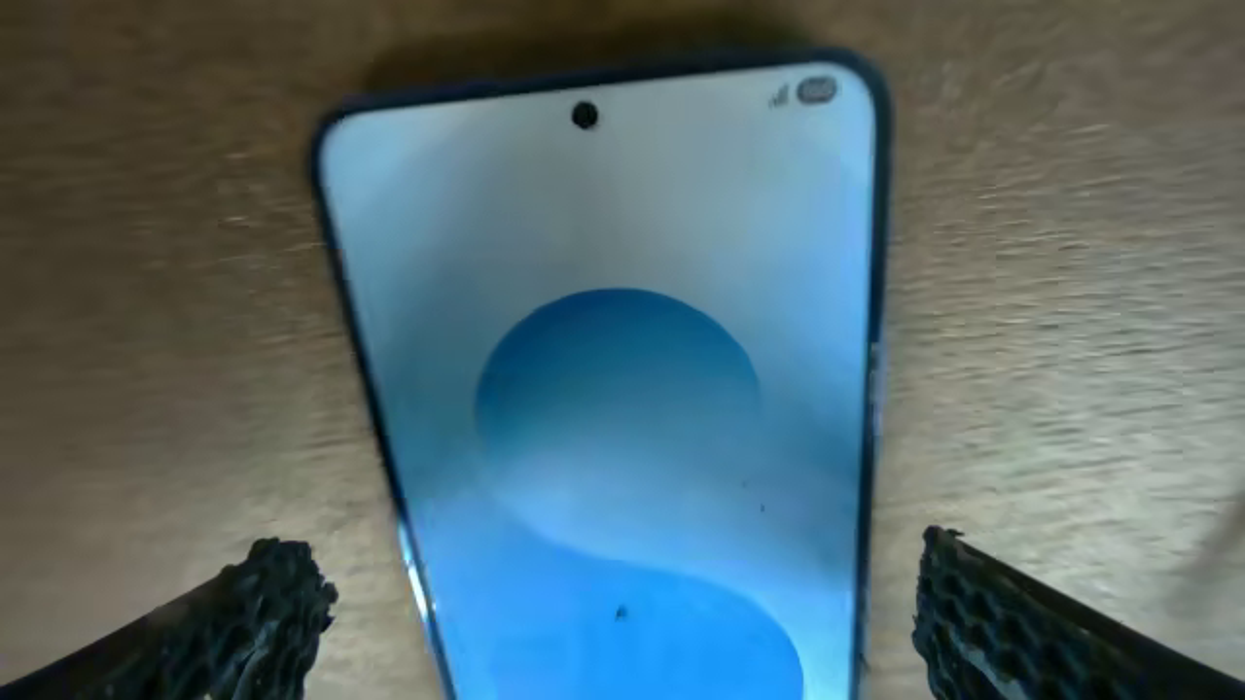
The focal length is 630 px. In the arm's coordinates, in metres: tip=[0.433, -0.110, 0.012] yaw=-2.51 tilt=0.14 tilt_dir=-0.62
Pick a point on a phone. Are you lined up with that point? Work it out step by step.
Phone: pixel (611, 389)
Going straight down, the gripper lands at: (620, 542)
Offset right in the picture ≈ -0.001 m
Offset up in the picture ≈ 0.027 m
Picture right, in the arm's axes = (cos(yaw), sin(yaw)) = (cos(-2.51), sin(-2.51)) = (-0.807, -0.590)
Picture up, in the arm's axes = (-sin(yaw), cos(yaw)) = (0.590, -0.807)
Move = offset right × picture right + offset up × picture up = -0.001 × (-0.807, -0.590) + 0.027 × (0.590, -0.807) = (0.017, -0.021) m
Goal = tip + move = (0.433, -0.110) + (0.017, -0.021) = (0.450, -0.131) m
Length of the move = √(0.017² + (-0.021)²) = 0.027 m
Lined up (within 0.02 m)? 0.027 ≥ 0.02, so no
